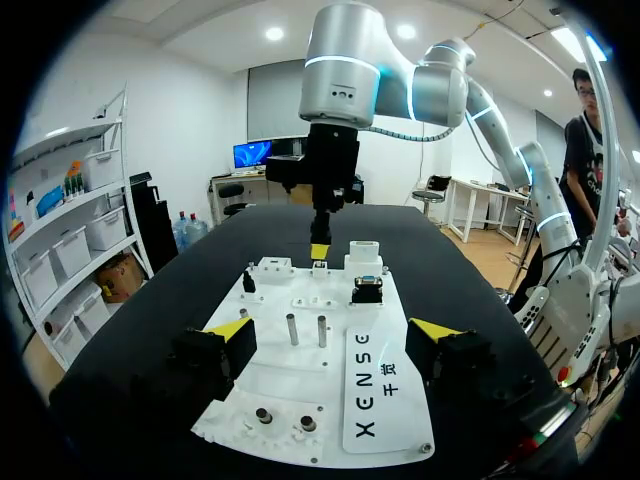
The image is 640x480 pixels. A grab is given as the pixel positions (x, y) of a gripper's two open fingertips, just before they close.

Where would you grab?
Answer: [[243, 300], [257, 282]]

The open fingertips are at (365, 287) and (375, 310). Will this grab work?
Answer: Yes

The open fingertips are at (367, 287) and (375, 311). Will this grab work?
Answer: Yes

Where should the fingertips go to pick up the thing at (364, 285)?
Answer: [[347, 303], [383, 293]]

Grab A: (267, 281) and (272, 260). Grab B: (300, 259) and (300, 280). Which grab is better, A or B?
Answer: A

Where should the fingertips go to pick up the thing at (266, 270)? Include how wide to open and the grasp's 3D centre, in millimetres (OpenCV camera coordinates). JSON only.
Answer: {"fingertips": [[251, 270], [301, 270]], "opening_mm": 87, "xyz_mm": [-91, 44, 343]}

